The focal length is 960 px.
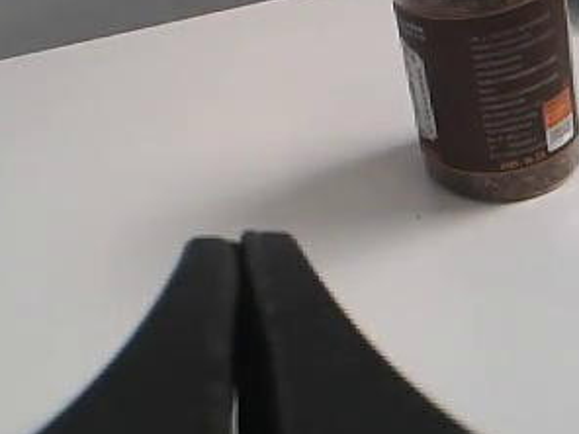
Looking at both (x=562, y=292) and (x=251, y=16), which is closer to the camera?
(x=562, y=292)

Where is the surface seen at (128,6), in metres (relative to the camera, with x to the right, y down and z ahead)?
(-0.148, -0.192, 0.861)

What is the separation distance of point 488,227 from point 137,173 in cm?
19.3

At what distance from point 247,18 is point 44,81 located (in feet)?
0.468

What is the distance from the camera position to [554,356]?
35.8 centimetres

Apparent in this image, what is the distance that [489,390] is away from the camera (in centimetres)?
35.2

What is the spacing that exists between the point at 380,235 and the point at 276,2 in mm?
269

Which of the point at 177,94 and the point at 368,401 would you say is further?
the point at 177,94

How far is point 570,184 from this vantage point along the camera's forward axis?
0.426m

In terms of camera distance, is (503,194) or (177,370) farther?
(503,194)

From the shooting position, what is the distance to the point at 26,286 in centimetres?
45.8

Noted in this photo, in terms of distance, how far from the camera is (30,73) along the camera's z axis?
0.645m

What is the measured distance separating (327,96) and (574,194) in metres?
0.158

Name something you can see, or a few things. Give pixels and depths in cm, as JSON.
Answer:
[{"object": "brown can", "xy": [484, 43], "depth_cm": 37.7}]

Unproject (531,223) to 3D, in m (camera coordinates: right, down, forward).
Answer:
(0.100, 0.002, 0.412)

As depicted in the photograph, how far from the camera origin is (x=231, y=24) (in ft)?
2.076

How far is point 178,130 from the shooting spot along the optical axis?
21.20 inches

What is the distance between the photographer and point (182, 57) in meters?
0.609
